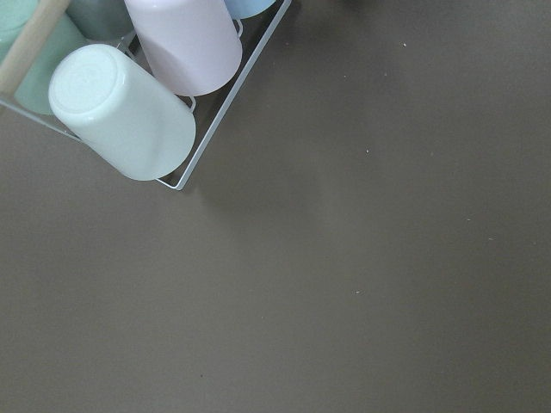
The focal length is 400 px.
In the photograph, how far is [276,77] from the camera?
399 mm

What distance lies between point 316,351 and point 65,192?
11.75 inches

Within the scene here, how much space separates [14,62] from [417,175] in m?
0.328

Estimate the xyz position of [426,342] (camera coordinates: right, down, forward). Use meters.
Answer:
(0.137, 0.122, 0.364)

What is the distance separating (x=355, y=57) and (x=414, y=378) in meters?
0.308

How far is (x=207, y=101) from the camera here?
40.3 cm

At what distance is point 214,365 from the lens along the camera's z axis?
1.255ft

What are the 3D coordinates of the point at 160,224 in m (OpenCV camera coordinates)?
(-0.115, 0.015, 0.399)

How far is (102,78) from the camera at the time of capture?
24.5 cm

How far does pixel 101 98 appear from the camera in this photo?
24.1 centimetres

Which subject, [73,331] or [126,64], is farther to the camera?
[73,331]

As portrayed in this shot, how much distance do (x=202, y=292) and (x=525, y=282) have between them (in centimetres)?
29.8

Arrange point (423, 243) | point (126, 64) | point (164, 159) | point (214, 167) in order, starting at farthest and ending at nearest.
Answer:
point (214, 167) > point (423, 243) > point (164, 159) > point (126, 64)

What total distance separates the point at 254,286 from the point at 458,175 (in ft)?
0.719

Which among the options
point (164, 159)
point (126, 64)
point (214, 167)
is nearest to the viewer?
point (126, 64)

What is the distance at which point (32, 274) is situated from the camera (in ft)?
1.340

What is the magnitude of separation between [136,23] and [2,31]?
0.270 feet

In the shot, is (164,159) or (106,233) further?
(106,233)

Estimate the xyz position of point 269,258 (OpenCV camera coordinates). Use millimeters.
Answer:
(-6, 48, 386)

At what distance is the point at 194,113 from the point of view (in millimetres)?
404

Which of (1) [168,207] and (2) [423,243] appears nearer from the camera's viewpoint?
(2) [423,243]

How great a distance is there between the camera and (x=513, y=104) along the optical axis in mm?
374

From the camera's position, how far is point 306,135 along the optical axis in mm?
392
